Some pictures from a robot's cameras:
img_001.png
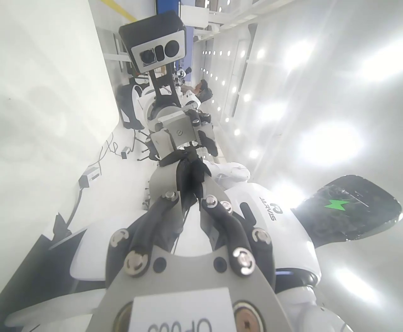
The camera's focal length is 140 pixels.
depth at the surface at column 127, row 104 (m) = 2.231
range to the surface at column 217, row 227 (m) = 0.077
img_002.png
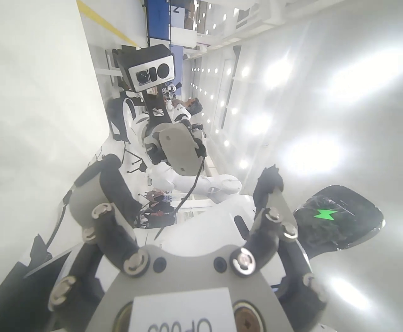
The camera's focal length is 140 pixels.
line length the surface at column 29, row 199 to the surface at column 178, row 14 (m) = 7.173
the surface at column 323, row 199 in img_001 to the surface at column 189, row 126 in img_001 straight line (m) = 0.520
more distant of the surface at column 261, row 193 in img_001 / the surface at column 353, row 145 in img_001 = surface at column 353, row 145 in img_001
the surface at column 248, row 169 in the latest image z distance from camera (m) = 4.597
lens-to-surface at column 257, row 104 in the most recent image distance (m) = 3.970
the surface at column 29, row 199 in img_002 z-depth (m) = 0.231
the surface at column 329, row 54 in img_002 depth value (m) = 2.134
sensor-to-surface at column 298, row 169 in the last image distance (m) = 2.581
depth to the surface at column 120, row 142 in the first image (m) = 2.419
